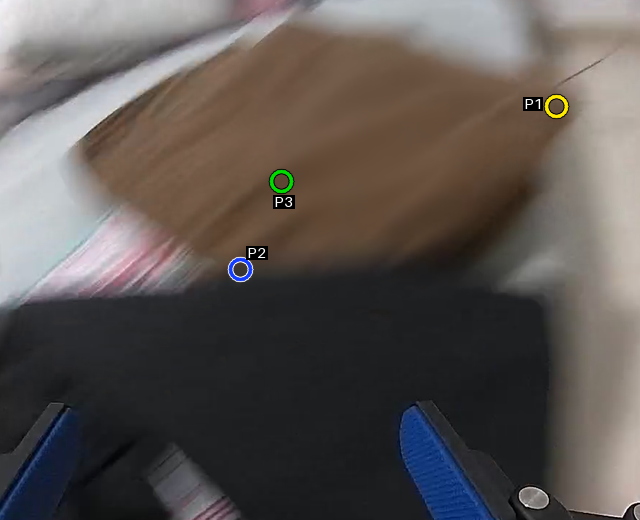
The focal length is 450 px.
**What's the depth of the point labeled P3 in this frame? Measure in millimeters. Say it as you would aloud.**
Three hundred forty-eight millimetres

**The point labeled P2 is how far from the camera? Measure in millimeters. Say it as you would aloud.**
Three hundred eleven millimetres

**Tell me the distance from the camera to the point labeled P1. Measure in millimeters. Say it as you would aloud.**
Three hundred forty-eight millimetres

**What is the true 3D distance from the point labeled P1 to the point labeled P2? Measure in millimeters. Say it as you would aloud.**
Three hundred twelve millimetres

